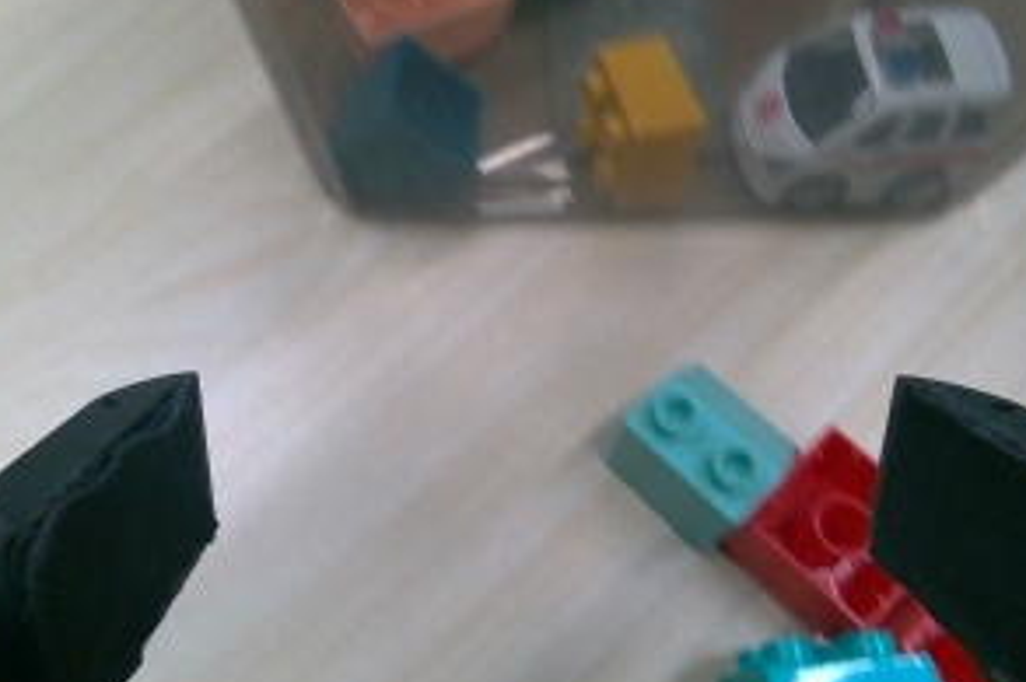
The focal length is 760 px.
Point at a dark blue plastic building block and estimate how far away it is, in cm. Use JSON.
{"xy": [407, 124], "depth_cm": 18.0}
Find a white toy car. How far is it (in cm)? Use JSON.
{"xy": [866, 106], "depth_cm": 18.1}
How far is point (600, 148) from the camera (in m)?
0.192
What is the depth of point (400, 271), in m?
0.216
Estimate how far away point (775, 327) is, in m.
0.206
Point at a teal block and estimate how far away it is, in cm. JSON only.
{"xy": [702, 456], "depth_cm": 16.1}
